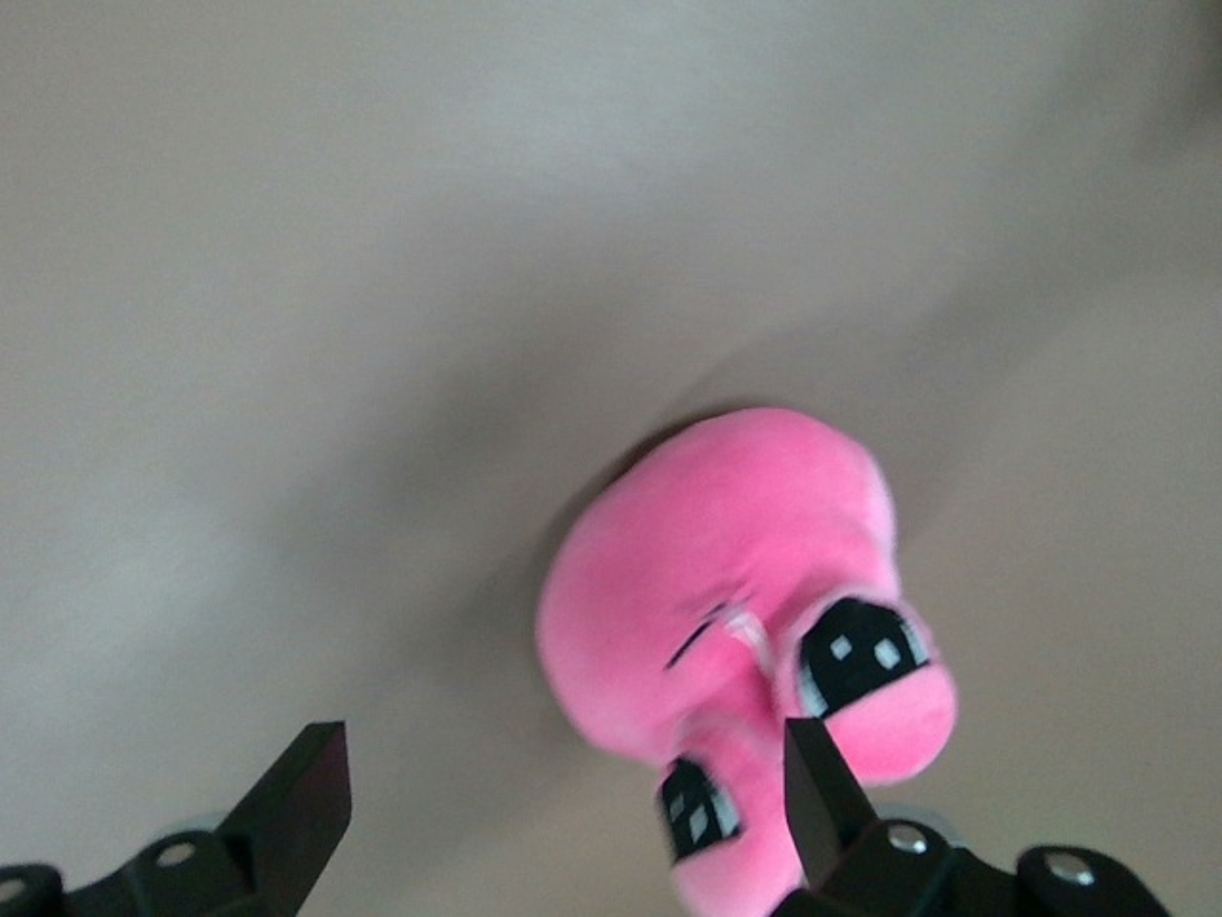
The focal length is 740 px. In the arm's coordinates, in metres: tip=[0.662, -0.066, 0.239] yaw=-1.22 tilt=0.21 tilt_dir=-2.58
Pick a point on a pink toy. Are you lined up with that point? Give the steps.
Pink toy: at (722, 602)
Spot straight below the gripper: (569, 431)
Offset right in the image ~ 0.056 m
Offset up in the image ~ -0.029 m
Image right, in the arm's axes = (cos(yaw), sin(yaw)) = (cos(-1.22), sin(-1.22)) = (0.344, -0.939)
Image up, in the arm's axes = (-sin(yaw), cos(yaw)) = (0.939, 0.344)
Move = offset right * image right + offset up * image up = 0.056 * (0.344, -0.939) + (-0.029) * (0.939, 0.344) = (-0.008, -0.063) m
New position = tip + move = (0.662, -0.066) + (-0.008, -0.063) = (0.654, -0.129) m
Distance to move = sqrt((-0.008)**2 + (-0.063)**2) = 0.064 m
Lined up (within 0.02 m)? 0.064 >= 0.02, so no
